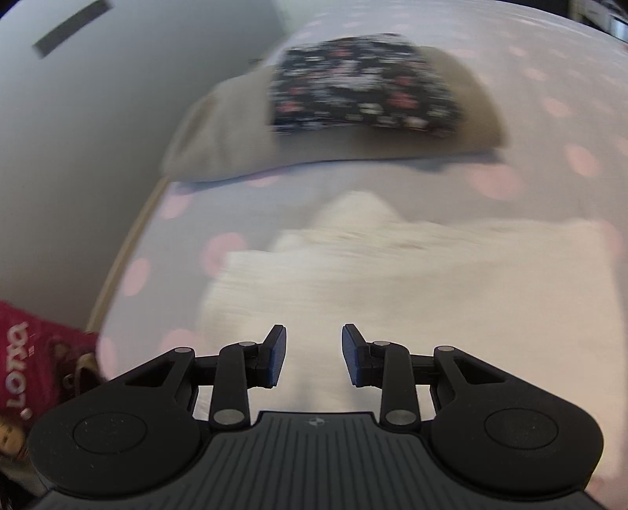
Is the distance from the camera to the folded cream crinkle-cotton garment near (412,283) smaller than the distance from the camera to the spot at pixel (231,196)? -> yes
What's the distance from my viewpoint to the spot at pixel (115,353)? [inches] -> 15.8 inches
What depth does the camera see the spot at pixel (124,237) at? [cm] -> 118.3 centimetres
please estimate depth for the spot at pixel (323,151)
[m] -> 0.390 metres
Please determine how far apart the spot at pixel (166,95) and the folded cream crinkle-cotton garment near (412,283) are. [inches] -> 60.7 inches
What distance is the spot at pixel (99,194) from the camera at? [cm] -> 101.9 centimetres
